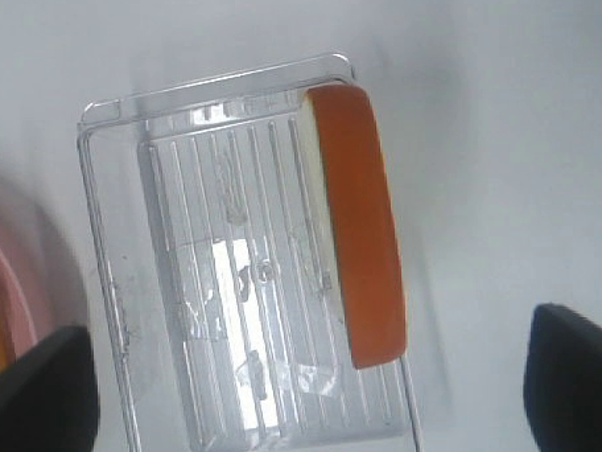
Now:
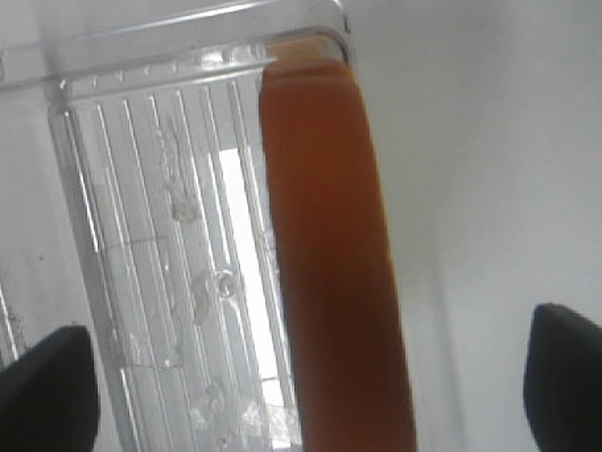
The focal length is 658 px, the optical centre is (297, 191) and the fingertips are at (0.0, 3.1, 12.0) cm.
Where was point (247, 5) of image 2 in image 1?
[283, 65]
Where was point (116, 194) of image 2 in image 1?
[184, 206]
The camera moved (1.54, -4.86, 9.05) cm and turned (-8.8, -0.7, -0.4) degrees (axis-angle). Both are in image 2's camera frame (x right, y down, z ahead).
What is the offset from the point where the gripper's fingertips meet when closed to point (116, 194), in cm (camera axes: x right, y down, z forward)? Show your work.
Match in image 1: (184, 206)
Lens distortion: small
With the camera's turn undone = (184, 206) rotated by (8.8, 0.7, 0.4) degrees = (192, 104)
Parallax in y = 104 - 194 = -90 px
Pixels from centre = 104 - 191 = -87 px
Depth = (focal length * move down - pixels from centre * move ahead) / parallax = (658 * (-4.86) - (-87) * 9.05) / (-90) = (-3197.88 - (-787.35)) / (-90) = -2410.53 / (-90) = 26.8 cm
Right of the camera = (x - centre x) * depth / focal length = (116 - 297) * 26.8 / 658 = -7.4 cm
Down from the camera = (y - centre y) * depth / focal length = (194 - 191) * 26.8 / 658 = 0.1 cm
Offset = (right, down, depth) - fingertips = (-7.4, 0.1, 26.8) - (0.0, 3.1, 12.0) = (-7.4, -3.0, 14.8) cm
Would the fingertips close on that exact spot? no
